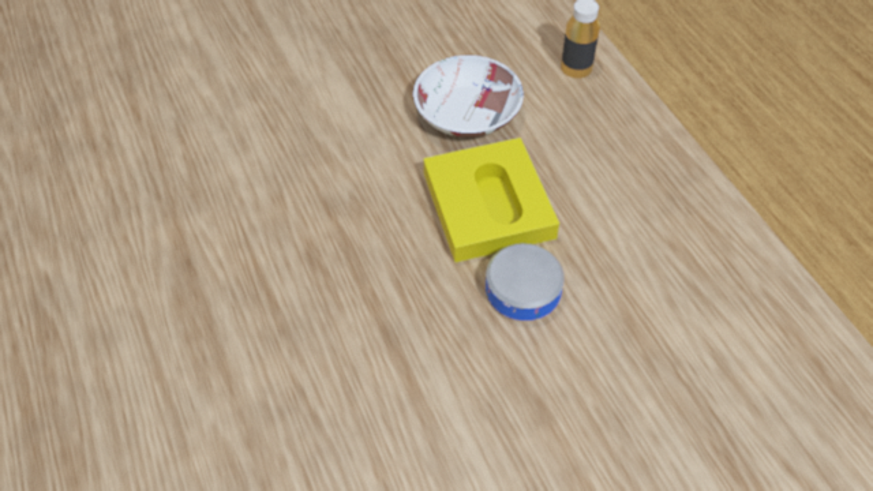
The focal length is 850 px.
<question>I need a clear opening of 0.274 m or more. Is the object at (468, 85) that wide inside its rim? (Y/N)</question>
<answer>N</answer>
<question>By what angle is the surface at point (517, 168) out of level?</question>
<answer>0 degrees</answer>
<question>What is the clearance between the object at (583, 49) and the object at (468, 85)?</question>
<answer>0.083 m</answer>
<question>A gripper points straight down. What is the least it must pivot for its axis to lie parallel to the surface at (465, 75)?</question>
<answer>45 degrees</answer>
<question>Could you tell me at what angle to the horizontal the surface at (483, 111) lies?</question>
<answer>0 degrees</answer>
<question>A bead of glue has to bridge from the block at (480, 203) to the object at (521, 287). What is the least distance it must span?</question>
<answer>0.014 m</answer>
